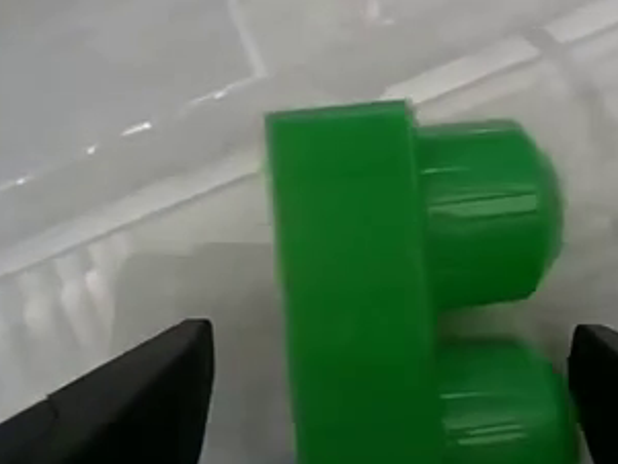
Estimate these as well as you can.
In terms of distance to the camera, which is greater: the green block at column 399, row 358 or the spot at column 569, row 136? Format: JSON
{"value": "spot at column 569, row 136"}
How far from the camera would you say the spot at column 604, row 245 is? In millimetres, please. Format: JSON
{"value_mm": 112}
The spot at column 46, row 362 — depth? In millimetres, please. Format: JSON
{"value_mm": 123}
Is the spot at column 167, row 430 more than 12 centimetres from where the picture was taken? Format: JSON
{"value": false}
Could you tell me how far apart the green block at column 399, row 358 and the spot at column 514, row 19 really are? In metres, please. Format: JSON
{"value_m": 0.061}
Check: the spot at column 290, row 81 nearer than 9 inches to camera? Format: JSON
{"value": true}
